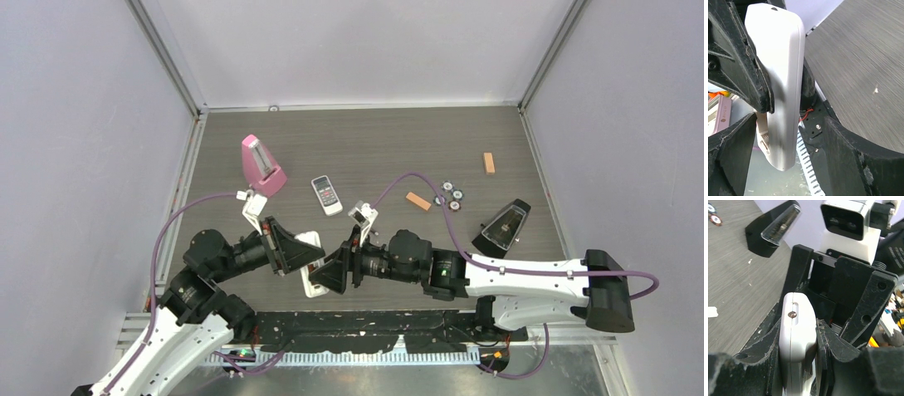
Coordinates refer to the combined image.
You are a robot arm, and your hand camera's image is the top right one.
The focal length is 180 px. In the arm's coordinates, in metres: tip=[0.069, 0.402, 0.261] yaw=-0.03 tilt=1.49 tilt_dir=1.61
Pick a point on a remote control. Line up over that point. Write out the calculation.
Remote control: pixel (781, 73)
Spot straight below the gripper: (788, 118)
Error right in the picture ≈ 0.038 m (measured in the arm's xy plane; from this camera angle, the point appears left of the landing spot)
Error up in the picture ≈ -0.006 m (measured in the arm's xy plane; from this camera angle, the point appears above the landing spot)
Picture right, in the arm's axes = (cos(yaw), sin(yaw)) = (cos(-0.03), sin(-0.03)) = (1.000, -0.030)
Picture up, in the arm's axes = (-sin(yaw), cos(yaw)) = (0.030, 1.000)
Move = error right · picture right + error up · picture up = 0.038 · (1.000, -0.030) + (-0.006) · (0.030, 1.000) = (0.038, -0.007) m
Target = tip + move = (0.069, 0.402) + (0.038, -0.007) = (0.107, 0.395) m
Length of the move = √(0.038² + (-0.007)²) = 0.039 m
Lined up before the move (within 0.02 m)? 0.039 ≥ 0.02, so no
